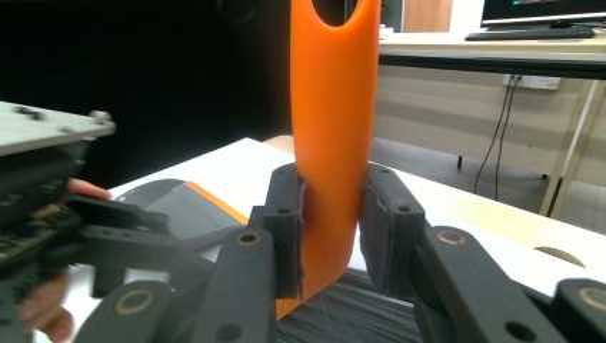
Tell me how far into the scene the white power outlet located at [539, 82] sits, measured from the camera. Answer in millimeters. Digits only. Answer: 1116
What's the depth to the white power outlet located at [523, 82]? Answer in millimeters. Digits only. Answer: 1145
